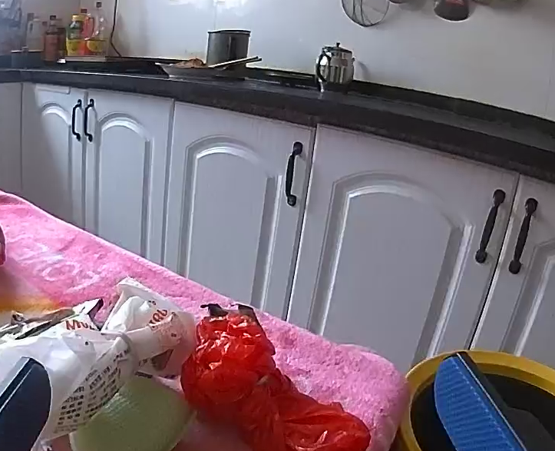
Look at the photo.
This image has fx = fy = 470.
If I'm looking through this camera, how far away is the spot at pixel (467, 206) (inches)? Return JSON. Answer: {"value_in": 30.2}
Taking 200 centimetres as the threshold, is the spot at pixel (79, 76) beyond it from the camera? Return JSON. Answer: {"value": false}
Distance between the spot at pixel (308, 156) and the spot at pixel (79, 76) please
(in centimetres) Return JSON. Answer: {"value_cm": 80.6}
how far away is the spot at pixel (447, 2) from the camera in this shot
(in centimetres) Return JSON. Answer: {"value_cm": 120.1}
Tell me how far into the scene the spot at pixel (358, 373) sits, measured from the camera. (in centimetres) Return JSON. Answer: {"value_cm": 39.3}
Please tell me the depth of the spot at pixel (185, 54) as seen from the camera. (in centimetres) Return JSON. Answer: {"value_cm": 179.9}
